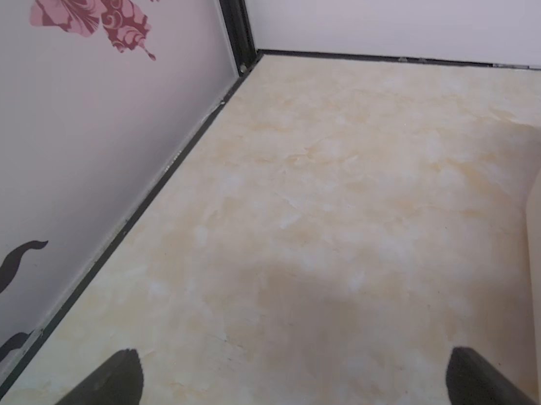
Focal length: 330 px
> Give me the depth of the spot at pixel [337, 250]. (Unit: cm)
About 28.7 centimeters.
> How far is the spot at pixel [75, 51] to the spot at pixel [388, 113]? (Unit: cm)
About 34.7 centimeters.
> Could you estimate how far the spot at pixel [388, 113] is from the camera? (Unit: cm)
About 39.4 centimeters.
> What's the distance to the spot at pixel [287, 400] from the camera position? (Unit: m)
About 0.224 meters.
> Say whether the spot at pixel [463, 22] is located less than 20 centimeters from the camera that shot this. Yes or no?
No.
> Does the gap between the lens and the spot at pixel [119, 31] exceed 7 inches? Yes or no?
Yes.
